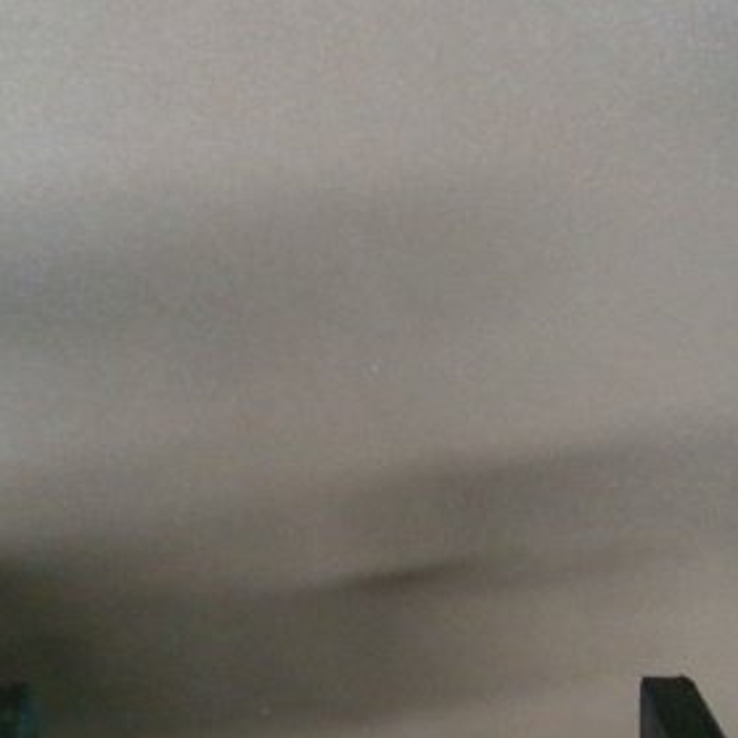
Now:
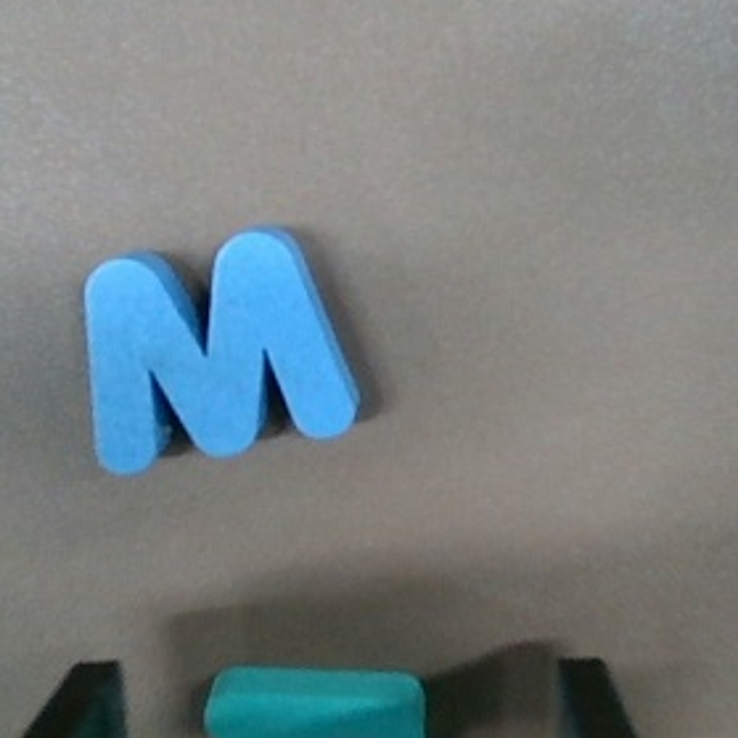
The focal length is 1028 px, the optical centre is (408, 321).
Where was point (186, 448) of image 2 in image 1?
out of view
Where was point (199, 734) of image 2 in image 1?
out of view
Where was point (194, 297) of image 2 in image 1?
out of view
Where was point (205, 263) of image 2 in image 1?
out of view
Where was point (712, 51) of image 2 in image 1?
out of view
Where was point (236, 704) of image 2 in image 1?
out of view
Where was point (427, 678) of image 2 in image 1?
out of view
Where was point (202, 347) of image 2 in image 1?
out of view
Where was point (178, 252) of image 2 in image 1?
out of view
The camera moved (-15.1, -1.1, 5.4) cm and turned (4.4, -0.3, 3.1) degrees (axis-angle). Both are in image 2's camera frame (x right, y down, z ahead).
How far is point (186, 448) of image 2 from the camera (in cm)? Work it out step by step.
Match in image 1: out of view, so can't triangulate
Depth by eye ≈ 15.9 cm
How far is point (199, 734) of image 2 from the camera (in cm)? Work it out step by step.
Match in image 1: out of view, so can't triangulate
Depth by eye ≈ 16.7 cm
